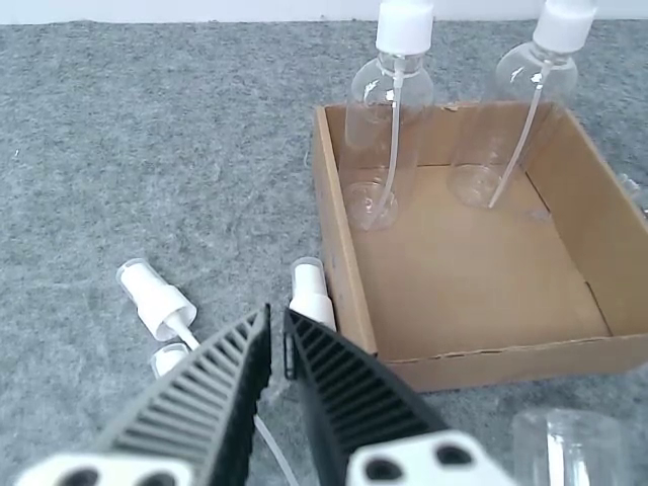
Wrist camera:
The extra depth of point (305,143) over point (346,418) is 26.7cm.
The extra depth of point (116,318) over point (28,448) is 4.2cm.
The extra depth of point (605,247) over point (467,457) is 20.1cm.
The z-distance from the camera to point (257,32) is 44.7cm.
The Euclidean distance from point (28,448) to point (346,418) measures 19.8cm.
